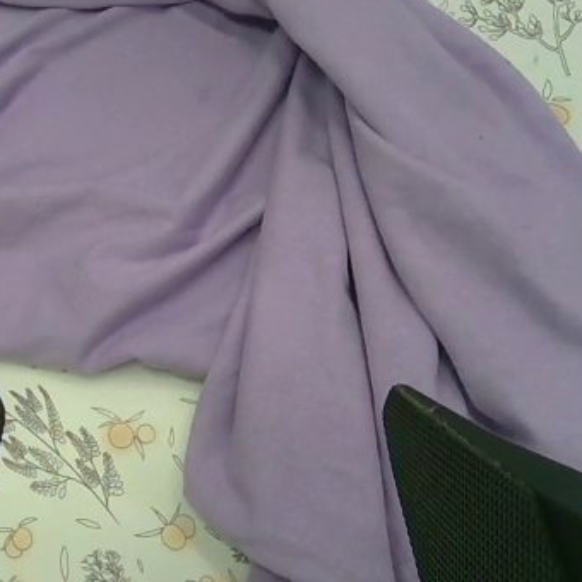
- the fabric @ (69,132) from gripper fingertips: 22.8cm
